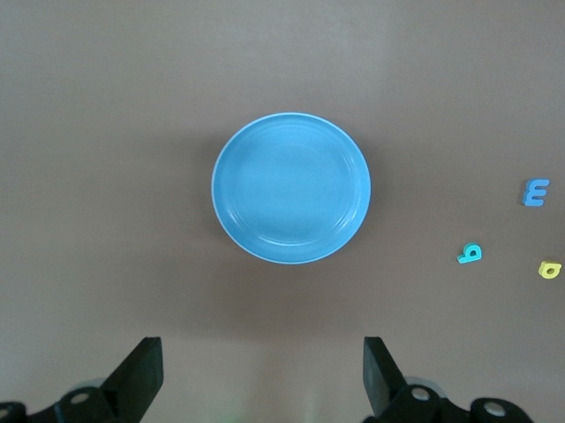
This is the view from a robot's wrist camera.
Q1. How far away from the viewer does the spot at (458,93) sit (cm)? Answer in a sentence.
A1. Measured from the camera, the spot at (458,93) is 40.6 cm away.

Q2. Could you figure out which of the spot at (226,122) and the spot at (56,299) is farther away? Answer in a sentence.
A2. In terms of distance to the camera, between the spot at (226,122) and the spot at (56,299) the larger belongs to the spot at (56,299).

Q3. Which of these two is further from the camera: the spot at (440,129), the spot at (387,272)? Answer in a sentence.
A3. Comparing the spot at (440,129) with the spot at (387,272), the object at greater depth is the spot at (387,272).

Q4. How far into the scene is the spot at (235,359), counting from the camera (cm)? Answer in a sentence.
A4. The spot at (235,359) appears at a camera distance of 54.7 cm.

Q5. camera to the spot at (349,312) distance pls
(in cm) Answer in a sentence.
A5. The picture puts the spot at (349,312) at a depth of 51.4 cm.

